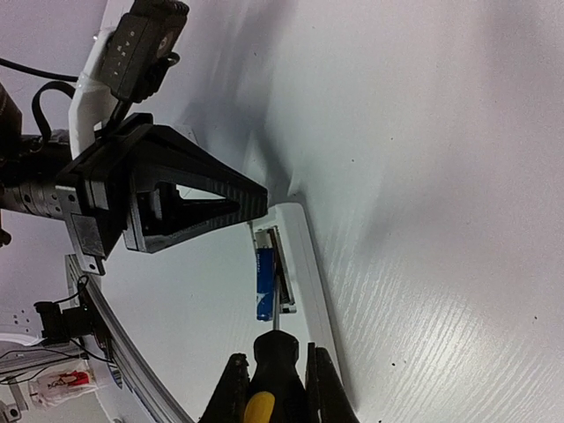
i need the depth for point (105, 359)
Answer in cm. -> 51.3
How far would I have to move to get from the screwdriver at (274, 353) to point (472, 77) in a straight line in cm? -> 14.2
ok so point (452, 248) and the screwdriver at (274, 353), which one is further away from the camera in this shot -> point (452, 248)
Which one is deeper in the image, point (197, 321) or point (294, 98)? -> point (197, 321)
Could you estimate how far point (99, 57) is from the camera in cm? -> 11.2
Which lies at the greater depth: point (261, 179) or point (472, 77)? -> point (261, 179)
